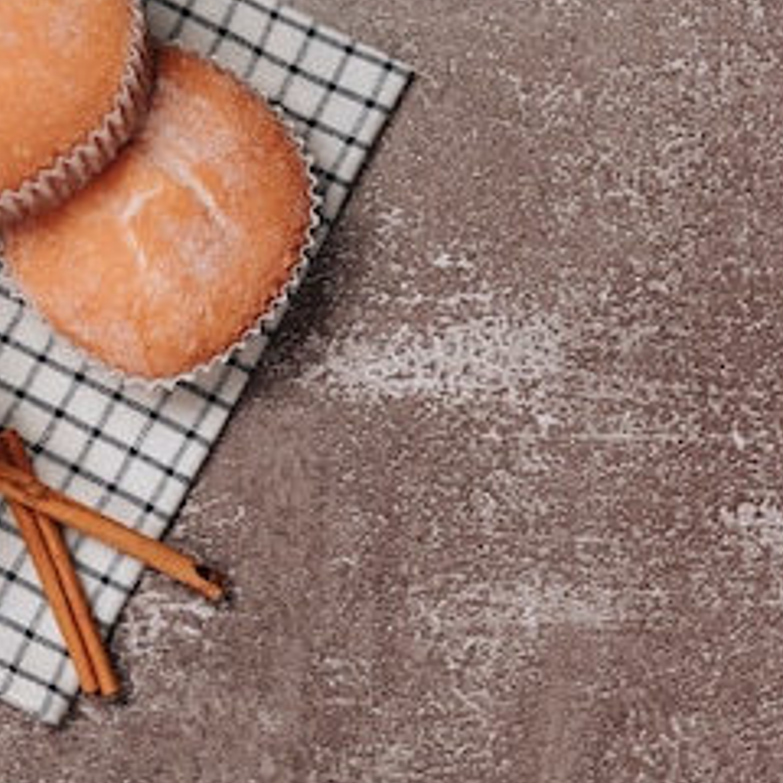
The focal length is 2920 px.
**Find the depth of the second muffin at pixel <174, 230>.**
The second muffin at pixel <174, 230> has a depth from the camera of 0.733 metres.

**Please verify whether the lens is less than 0.4 metres from the cinnamon stick at pixel <57, 575>.**
Nope.

**does the paper cupcake liner at pixel <60, 164> sit further than 0.3 metres away from the lens**
Yep.

**Quick one: depth of pixel <611, 324>?**
Along the camera's viewing axis, pixel <611, 324> is 0.805 metres out.

